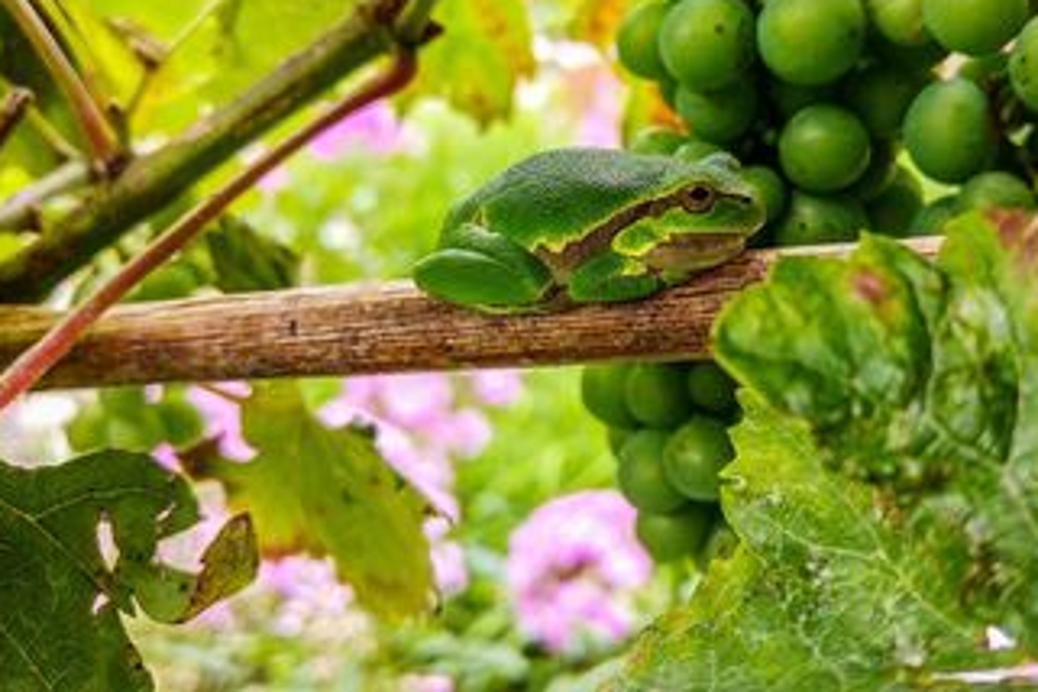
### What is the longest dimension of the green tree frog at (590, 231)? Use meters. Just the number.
0.045

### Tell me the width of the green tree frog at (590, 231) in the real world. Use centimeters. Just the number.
2.0

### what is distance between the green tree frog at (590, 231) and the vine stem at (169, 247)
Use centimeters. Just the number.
5.8

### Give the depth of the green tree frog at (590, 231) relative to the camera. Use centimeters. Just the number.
31.0

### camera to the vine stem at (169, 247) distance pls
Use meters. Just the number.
0.320

